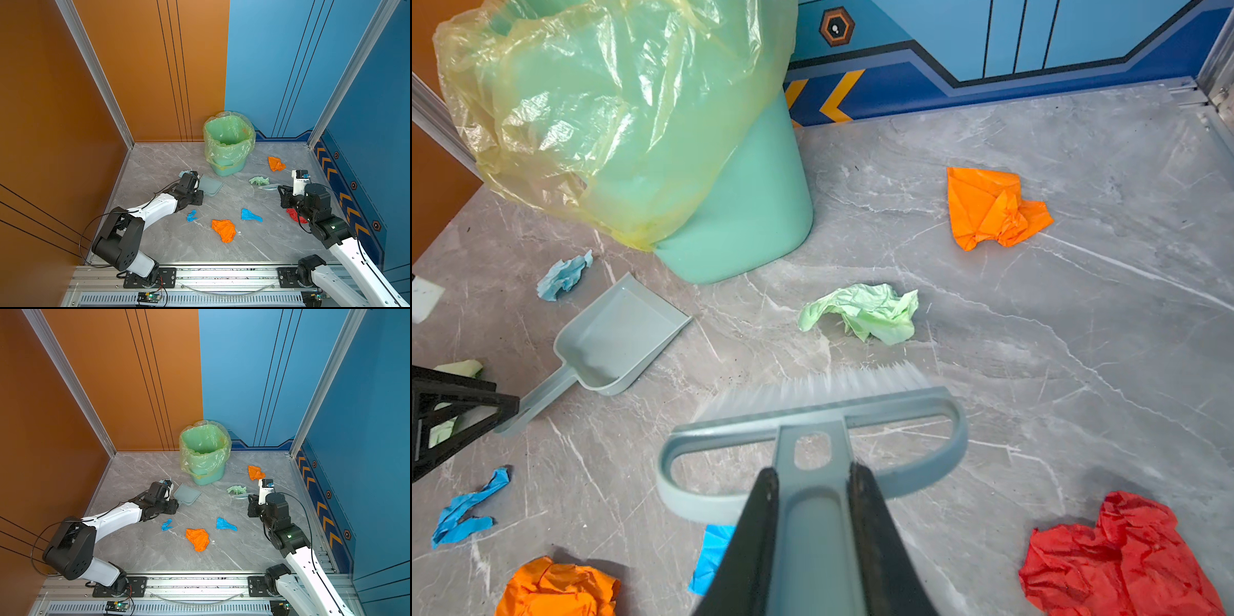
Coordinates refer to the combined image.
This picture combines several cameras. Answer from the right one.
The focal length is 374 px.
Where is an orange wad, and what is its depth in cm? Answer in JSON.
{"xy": [557, 588], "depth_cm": 27.9}
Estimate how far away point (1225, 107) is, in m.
0.451
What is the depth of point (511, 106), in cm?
22.3
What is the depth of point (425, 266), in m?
0.610
